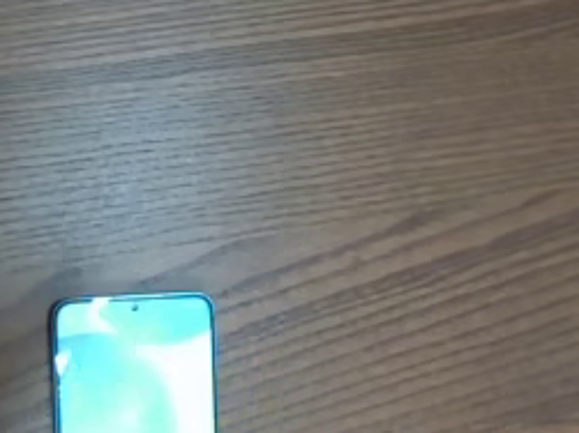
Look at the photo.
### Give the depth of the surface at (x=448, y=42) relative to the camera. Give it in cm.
The camera is 41.0 centimetres from the surface at (x=448, y=42).

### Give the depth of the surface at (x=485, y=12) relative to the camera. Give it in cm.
The camera is 41.9 centimetres from the surface at (x=485, y=12).

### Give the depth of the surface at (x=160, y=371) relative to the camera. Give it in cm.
The camera is 33.7 centimetres from the surface at (x=160, y=371).

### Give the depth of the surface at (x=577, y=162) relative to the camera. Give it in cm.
The camera is 43.7 centimetres from the surface at (x=577, y=162).

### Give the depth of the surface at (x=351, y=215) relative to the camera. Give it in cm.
The camera is 38.6 centimetres from the surface at (x=351, y=215).

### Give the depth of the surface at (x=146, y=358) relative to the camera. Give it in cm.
The camera is 33.5 centimetres from the surface at (x=146, y=358).

